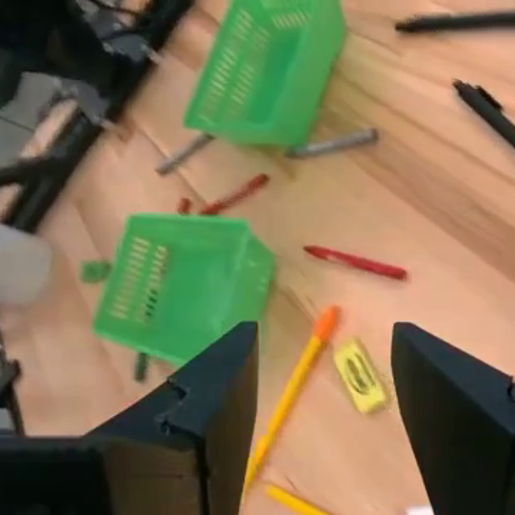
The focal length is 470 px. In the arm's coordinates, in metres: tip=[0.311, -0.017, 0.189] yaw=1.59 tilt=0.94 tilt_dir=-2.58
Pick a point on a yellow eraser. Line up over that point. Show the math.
Yellow eraser: pixel (352, 359)
Going straight down, the gripper lands at: (511, 408)
Gap right in the picture: about -0.093 m
Gap up in the picture: about 0.037 m
Picture right, in the arm's axes = (cos(yaw), sin(yaw)) = (cos(1.59), sin(1.59)) = (-0.019, 1.000)
Picture up, in the arm's axes = (-sin(yaw), cos(yaw)) = (-1.000, -0.019)
Move = gap right * picture right + gap up * picture up = -0.093 * (-0.019, 1.000) + 0.037 * (-1.000, -0.019) = (-0.035, -0.094) m
Target = tip + move = (0.311, -0.017) + (-0.035, -0.094) = (0.276, -0.111) m
Distance to move = sqrt((-0.035)^2 + (-0.094)^2) = 0.100 m
Already lined up (within 0.02 m)? 0.100 >= 0.02, so no
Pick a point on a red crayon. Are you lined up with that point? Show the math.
Red crayon: pixel (362, 263)
Going straight down, the gripper lands at: (511, 408)
Gap right in the picture: about -0.081 m
Gap up in the picture: about 0.105 m
Picture right, in the arm's axes = (cos(yaw), sin(yaw)) = (cos(1.59), sin(1.59)) = (-0.019, 1.000)
Picture up, in the arm's axes = (-sin(yaw), cos(yaw)) = (-1.000, -0.019)
Move = gap right * picture right + gap up * picture up = -0.081 * (-0.019, 1.000) + 0.105 * (-1.000, -0.019) = (-0.103, -0.083) m
Target = tip + move = (0.311, -0.017) + (-0.103, -0.083) = (0.208, -0.100) m
Distance to move = sqrt((-0.103)^2 + (-0.083)^2) = 0.132 m
Lined up (within 0.02 m)? 0.132 >= 0.02, so no
